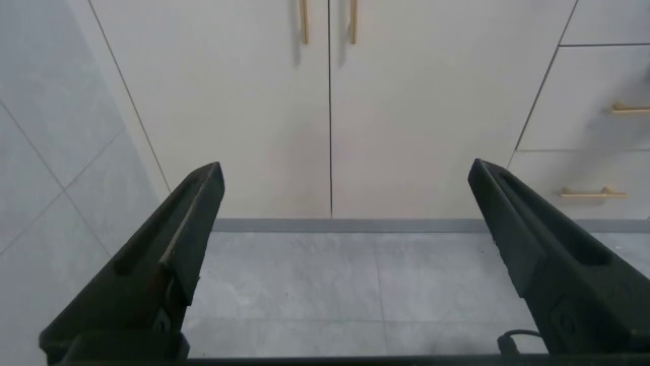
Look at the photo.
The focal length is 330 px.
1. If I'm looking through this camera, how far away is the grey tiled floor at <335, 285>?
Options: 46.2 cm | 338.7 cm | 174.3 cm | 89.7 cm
89.7 cm
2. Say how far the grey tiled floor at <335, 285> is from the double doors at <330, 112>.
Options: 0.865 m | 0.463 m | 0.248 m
0.463 m
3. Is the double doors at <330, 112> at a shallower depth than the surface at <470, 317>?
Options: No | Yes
Yes
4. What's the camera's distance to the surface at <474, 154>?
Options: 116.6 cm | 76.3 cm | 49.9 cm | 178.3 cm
76.3 cm
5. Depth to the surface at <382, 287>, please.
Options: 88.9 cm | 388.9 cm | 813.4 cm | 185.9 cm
88.9 cm
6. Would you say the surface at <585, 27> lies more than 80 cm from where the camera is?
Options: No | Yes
No
